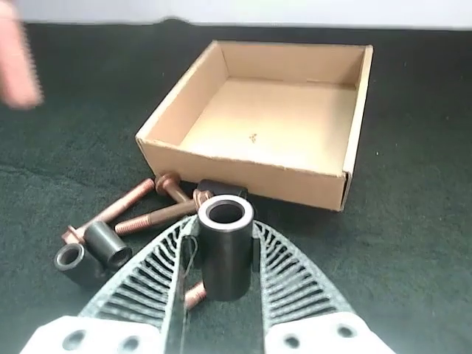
What would the dark metal sleeve measure tip to tip? 42 millimetres, roughly.
For this image, determine the depth of the box. It's roughly 322 millimetres from the lens.
How wide is the dark metal sleeve where the fingers would close on it? Somewhere near 19 millimetres.
